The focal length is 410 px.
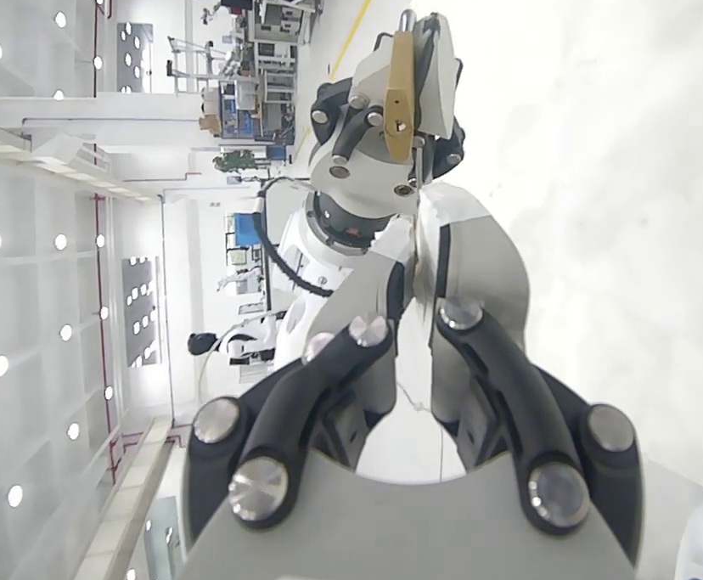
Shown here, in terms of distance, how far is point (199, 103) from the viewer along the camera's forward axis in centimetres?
524.0

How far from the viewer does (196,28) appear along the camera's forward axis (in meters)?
5.88

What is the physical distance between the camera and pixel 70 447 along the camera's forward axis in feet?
18.74

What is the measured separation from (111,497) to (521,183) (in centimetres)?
723.9

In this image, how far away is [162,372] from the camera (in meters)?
6.98

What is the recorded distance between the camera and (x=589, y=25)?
0.29m

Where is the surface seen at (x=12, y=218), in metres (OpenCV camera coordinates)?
(-3.717, -0.766, 4.580)

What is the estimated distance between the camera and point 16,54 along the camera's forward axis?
4213 millimetres

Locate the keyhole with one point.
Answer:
(401, 124)

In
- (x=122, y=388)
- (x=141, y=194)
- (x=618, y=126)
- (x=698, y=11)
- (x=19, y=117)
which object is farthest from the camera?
(x=122, y=388)

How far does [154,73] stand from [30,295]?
140.97 inches

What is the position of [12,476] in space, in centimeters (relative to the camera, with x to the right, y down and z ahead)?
(-344.5, 190.3, 457.3)

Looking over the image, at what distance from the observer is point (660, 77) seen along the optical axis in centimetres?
24.3

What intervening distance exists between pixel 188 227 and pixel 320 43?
3.59m

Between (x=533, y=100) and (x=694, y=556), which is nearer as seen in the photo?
(x=533, y=100)

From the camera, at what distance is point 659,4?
22.9 centimetres

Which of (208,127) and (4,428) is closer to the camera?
(4,428)

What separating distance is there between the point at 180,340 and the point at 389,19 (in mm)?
5944
